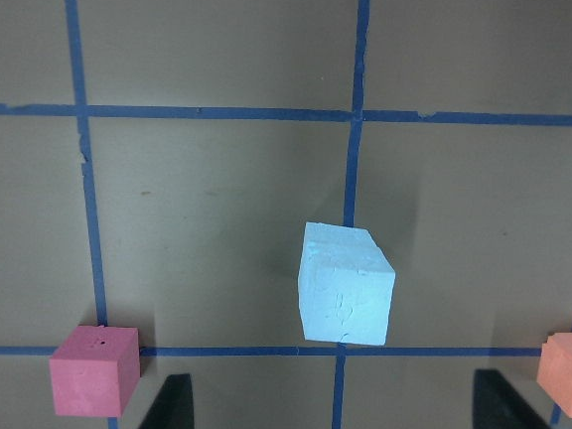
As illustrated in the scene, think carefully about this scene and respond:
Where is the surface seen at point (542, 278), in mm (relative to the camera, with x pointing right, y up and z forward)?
(256, -64, 455)

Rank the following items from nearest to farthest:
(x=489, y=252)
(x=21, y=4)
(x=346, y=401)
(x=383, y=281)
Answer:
(x=383, y=281), (x=21, y=4), (x=489, y=252), (x=346, y=401)

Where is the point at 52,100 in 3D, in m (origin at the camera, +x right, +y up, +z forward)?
(-0.202, 0.098, 0.402)

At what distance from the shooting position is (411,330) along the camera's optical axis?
1.535 feet

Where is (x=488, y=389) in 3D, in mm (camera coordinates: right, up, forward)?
(59, -51, 132)

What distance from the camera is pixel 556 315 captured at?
18.32 inches

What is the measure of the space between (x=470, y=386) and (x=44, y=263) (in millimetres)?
451

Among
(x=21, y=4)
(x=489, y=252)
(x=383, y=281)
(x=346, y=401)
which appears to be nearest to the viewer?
(x=383, y=281)

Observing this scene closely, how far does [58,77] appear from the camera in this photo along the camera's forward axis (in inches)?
15.61

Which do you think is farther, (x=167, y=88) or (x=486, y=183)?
(x=486, y=183)

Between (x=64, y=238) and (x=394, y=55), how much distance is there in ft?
1.130

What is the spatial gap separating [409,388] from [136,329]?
0.290 m

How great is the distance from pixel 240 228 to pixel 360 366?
193 millimetres

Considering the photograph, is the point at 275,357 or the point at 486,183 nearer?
the point at 486,183

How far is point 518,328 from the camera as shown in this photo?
0.468m

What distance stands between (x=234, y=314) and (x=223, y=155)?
159mm

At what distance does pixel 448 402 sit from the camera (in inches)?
19.34

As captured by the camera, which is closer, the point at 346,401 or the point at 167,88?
the point at 167,88

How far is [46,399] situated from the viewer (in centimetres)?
48.2

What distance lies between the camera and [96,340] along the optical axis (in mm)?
436

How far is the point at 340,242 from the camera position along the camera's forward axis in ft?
1.260

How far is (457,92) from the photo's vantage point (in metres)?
0.405

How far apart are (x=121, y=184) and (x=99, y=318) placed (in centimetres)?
14.0
